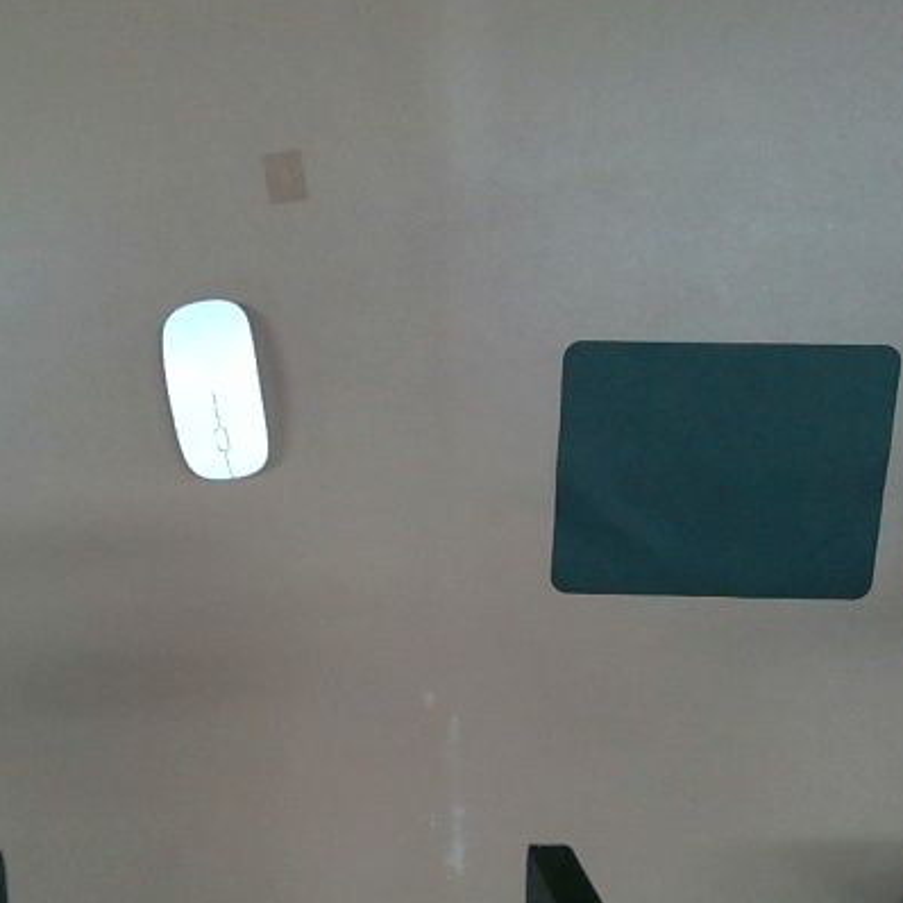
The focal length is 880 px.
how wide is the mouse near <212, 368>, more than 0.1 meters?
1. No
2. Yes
1.
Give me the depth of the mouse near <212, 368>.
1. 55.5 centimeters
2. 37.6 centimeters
1.
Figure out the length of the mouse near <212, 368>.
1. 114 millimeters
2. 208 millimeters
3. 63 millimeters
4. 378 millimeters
1.
